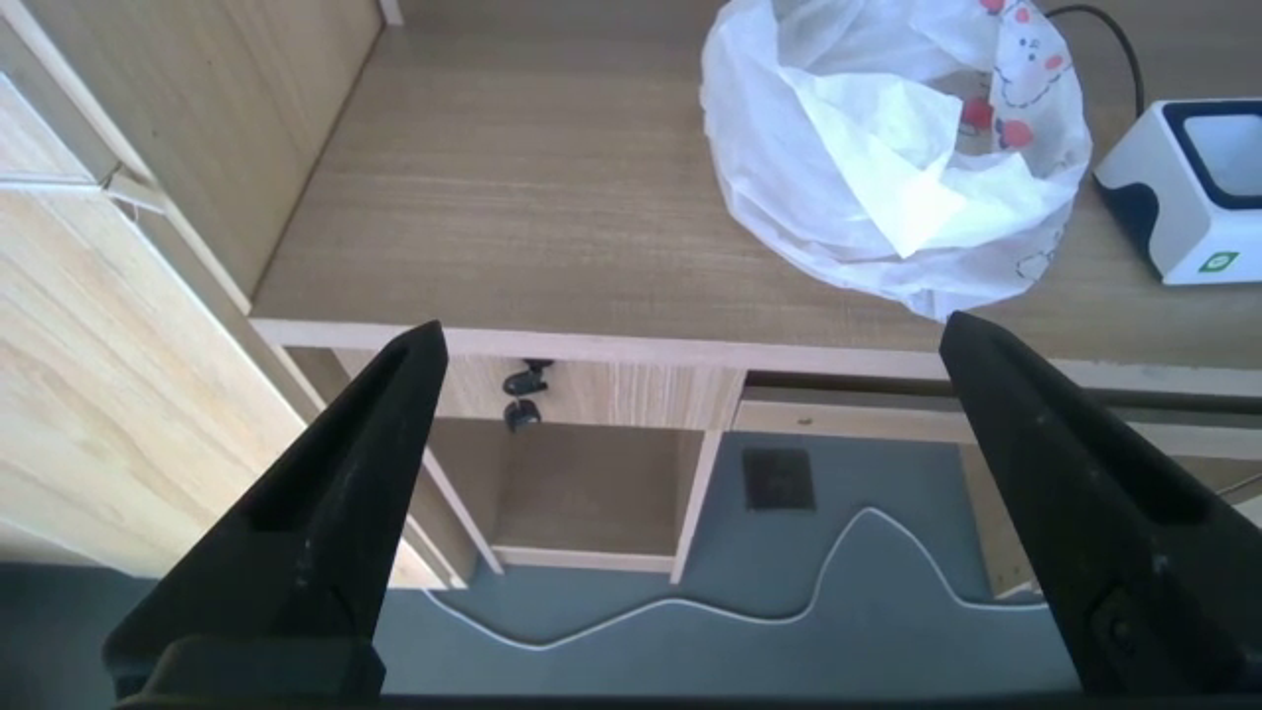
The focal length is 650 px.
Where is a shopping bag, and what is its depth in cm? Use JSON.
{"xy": [888, 139], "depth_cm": 34.6}
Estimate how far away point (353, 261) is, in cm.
41.2
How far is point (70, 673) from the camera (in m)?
0.893
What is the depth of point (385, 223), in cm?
43.0
